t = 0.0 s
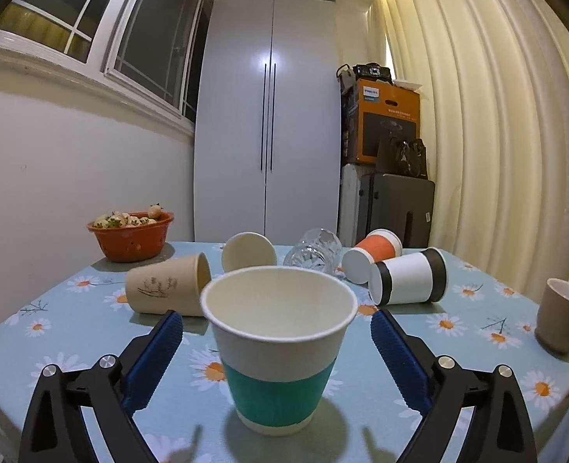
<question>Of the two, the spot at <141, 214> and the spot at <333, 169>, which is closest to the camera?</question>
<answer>The spot at <141, 214>.</answer>
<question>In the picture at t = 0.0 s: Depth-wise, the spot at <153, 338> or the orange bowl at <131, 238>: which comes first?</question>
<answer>The spot at <153, 338>.</answer>
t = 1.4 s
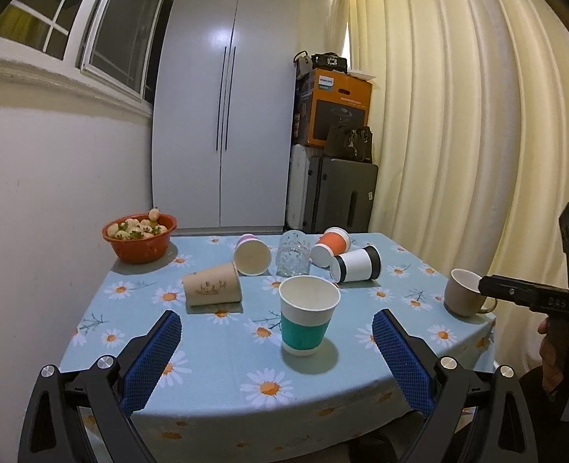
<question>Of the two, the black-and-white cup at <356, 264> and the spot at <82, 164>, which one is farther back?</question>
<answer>The spot at <82, 164>.</answer>
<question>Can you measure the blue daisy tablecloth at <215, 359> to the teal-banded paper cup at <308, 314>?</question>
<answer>13 cm.</answer>
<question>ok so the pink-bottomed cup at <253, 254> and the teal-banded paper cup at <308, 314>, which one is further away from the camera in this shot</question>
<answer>The pink-bottomed cup.</answer>
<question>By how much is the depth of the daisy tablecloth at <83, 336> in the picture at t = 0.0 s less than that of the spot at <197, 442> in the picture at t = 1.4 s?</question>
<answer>4 cm.</answer>
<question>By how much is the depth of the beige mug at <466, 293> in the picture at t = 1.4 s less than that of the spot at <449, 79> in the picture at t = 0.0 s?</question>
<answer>51 cm.</answer>
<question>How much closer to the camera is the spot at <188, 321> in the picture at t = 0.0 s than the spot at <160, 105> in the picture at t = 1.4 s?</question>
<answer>111 cm.</answer>
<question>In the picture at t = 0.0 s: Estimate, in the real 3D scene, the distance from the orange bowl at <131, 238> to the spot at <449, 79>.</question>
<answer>149 cm.</answer>
